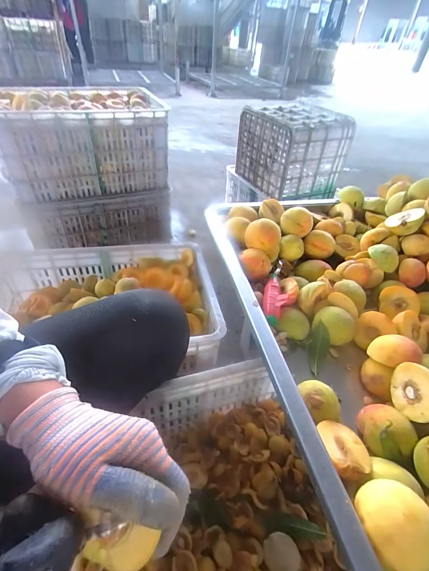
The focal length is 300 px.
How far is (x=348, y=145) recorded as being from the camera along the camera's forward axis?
116.1 centimetres

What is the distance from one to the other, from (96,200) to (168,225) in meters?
0.288

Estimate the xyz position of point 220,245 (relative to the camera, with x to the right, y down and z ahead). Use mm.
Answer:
(9, -64, 479)

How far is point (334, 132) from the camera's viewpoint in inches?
43.14

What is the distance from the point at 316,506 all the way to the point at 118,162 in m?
1.072

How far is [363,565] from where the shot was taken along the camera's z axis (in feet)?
0.732

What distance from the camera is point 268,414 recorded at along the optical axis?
62.6 centimetres

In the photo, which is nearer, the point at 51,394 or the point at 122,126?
the point at 51,394

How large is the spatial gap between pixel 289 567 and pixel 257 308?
39.3 centimetres

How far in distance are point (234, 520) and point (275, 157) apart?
1.064 meters

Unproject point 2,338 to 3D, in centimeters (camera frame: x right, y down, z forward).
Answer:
(-18.0, 4.5, 25.1)

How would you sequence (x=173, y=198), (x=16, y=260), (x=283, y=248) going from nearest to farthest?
(x=283, y=248) → (x=16, y=260) → (x=173, y=198)

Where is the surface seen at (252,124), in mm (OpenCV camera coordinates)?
(154, -647, 1189)

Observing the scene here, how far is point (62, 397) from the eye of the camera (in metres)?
0.232

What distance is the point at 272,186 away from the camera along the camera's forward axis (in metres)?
1.160

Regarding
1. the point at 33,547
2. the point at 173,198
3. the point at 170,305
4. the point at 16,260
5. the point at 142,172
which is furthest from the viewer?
the point at 173,198

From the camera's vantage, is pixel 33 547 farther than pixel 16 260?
No

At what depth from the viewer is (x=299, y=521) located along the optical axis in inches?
18.56

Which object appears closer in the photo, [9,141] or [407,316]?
[407,316]

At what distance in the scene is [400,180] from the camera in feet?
2.310

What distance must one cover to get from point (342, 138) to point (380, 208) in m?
0.601

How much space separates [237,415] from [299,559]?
9.57 inches

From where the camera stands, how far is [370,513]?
0.807 ft
